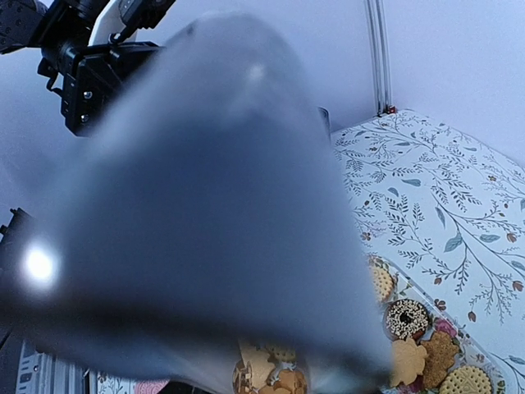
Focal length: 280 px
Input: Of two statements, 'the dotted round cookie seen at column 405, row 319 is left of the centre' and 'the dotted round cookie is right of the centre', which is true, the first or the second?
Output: The second
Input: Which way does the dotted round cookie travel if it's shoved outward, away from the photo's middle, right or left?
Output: Right
